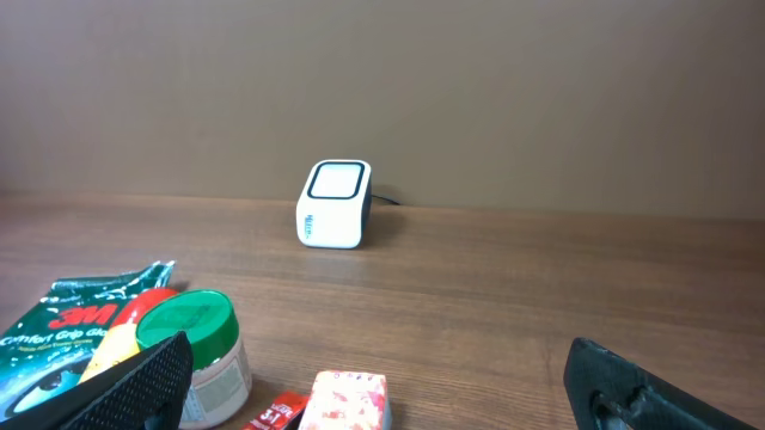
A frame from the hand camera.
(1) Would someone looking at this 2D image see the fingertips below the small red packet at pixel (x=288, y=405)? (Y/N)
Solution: N.
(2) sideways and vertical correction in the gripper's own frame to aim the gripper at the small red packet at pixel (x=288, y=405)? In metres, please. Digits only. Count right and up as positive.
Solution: (-0.068, -0.179)
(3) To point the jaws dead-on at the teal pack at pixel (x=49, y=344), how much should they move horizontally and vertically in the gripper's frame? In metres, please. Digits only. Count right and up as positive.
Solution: (-0.304, -0.185)
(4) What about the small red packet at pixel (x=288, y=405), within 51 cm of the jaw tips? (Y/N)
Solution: Y.
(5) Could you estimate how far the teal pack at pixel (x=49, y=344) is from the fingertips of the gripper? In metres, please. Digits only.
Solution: 0.407
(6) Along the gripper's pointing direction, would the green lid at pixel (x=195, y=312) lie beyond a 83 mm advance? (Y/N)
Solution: Y.
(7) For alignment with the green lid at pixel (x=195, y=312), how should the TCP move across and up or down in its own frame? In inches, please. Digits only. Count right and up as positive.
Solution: (-5.3, -4.4)
